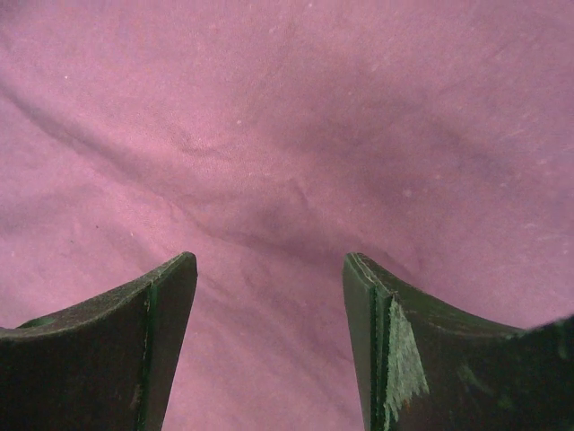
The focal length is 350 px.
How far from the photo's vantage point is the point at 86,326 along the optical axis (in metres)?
0.069

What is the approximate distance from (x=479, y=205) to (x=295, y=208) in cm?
9.2

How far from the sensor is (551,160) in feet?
0.516

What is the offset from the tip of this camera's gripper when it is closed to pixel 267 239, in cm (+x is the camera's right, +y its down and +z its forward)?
(-0.3, -0.5, 5.3)

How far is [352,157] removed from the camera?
0.181 meters

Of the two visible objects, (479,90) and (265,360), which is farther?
(265,360)

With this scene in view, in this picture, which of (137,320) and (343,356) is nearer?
(137,320)

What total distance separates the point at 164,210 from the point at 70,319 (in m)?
0.147

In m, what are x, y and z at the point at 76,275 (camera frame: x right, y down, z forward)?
(-0.150, 0.040, 0.248)

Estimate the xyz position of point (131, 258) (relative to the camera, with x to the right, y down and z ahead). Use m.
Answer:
(-0.103, 0.026, 0.232)

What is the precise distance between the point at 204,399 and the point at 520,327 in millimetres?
196

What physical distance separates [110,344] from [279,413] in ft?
0.596

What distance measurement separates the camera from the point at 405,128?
0.172 meters

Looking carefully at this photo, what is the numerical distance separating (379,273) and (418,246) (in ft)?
0.250

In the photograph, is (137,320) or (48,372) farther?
(137,320)

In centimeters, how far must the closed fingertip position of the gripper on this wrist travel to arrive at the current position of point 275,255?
5.4

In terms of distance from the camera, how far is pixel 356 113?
0.579 ft

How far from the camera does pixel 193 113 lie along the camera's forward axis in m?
0.200

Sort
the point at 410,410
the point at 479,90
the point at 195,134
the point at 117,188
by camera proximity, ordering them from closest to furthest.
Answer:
the point at 410,410 < the point at 479,90 < the point at 195,134 < the point at 117,188

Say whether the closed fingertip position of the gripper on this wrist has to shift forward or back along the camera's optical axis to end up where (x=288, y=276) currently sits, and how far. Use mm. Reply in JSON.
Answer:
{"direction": "forward", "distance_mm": 54}

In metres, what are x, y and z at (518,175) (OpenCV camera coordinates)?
(0.107, -0.020, 0.162)

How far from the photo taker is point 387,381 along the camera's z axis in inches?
3.51

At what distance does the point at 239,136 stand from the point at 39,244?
0.573 feet

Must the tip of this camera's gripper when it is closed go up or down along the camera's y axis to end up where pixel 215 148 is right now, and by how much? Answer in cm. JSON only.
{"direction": "up", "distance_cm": 5.7}

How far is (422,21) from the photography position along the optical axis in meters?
0.161

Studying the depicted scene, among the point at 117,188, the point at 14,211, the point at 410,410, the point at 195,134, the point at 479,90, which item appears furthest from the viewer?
the point at 14,211

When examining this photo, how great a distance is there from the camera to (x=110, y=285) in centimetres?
24.2
